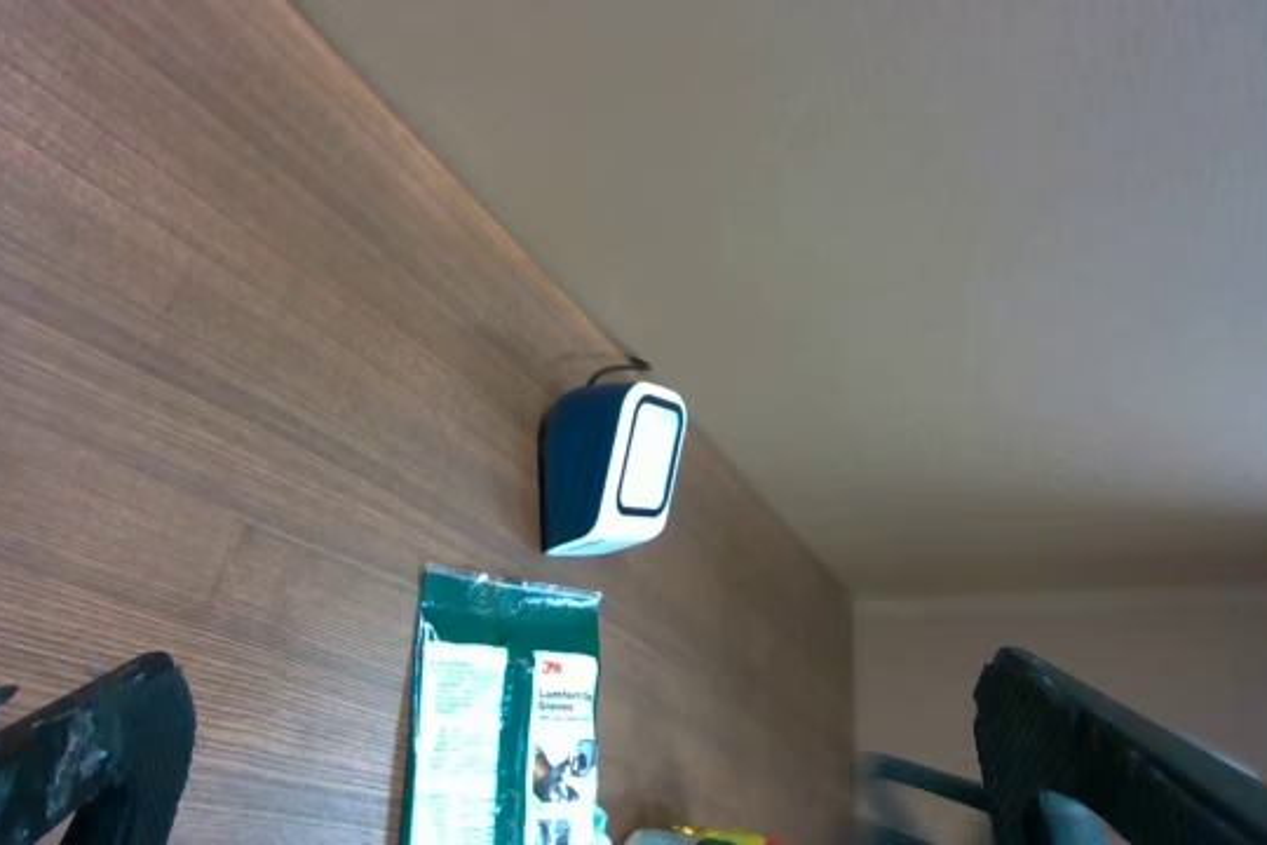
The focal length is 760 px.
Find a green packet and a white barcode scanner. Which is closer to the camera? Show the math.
Green packet: pixel (505, 641), depth ≈ 45.4 cm
White barcode scanner: pixel (615, 423), depth ≈ 50.3 cm
Comparison: 45.4 < 50.3
Closer to the camera: green packet
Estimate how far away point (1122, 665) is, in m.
0.923
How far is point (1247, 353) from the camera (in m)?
0.558
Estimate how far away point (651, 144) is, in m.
0.481
